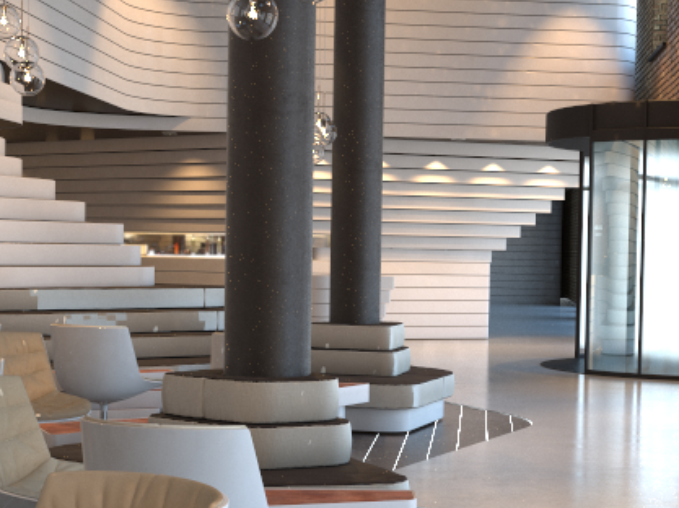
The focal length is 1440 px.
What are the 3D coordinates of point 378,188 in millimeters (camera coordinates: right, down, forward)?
(286, -477, 10493)

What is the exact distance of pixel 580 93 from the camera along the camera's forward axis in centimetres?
1883

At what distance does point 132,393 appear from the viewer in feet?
29.5

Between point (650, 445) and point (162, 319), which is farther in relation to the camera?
point (162, 319)

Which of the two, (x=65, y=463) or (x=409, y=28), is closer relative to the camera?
(x=65, y=463)

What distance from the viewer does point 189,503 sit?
297 centimetres

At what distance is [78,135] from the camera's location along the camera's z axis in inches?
763

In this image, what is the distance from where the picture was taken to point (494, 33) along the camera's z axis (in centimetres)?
1868

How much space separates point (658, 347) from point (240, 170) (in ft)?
29.7

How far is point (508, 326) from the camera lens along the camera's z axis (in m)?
24.0

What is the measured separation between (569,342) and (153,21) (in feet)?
23.4

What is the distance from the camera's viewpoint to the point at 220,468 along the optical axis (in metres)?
3.98

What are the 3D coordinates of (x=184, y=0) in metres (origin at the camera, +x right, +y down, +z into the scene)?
(-1.94, -3.17, 18.15)

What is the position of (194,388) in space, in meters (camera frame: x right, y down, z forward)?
(-0.61, 0.56, 5.99)

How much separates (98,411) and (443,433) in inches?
93.4

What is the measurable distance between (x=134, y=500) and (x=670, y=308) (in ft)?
38.6

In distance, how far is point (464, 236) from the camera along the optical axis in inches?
817

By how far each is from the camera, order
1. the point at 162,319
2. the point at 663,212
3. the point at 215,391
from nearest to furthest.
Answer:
the point at 215,391, the point at 162,319, the point at 663,212

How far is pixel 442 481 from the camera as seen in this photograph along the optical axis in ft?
25.5

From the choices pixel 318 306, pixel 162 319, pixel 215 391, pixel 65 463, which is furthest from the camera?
pixel 318 306

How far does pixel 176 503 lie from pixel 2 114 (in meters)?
10.2

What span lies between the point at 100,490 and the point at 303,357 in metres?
3.02

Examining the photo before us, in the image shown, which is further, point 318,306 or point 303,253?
point 318,306
